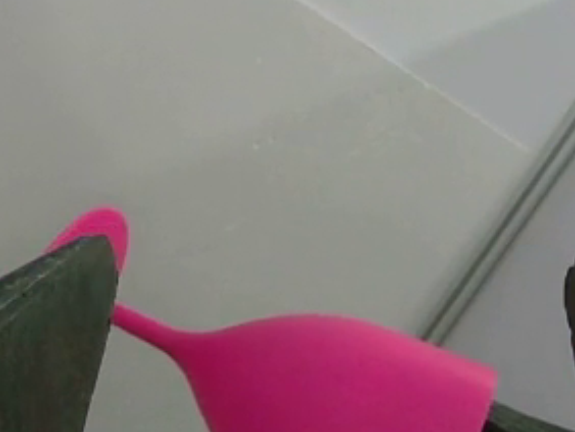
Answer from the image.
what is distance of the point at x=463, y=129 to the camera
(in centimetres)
approx. 84.8 cm
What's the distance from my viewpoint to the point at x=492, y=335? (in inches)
approx. 39.6 in
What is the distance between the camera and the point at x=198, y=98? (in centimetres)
approx. 61.5 cm
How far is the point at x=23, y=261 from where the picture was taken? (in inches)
approx. 23.8 in
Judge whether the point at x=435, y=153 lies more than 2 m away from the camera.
no
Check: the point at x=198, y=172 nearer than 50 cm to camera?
no
